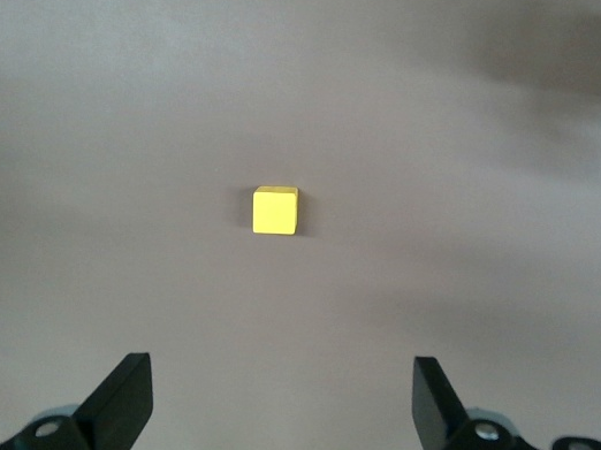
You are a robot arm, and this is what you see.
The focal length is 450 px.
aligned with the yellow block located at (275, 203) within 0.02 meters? no
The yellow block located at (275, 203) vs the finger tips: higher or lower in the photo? higher
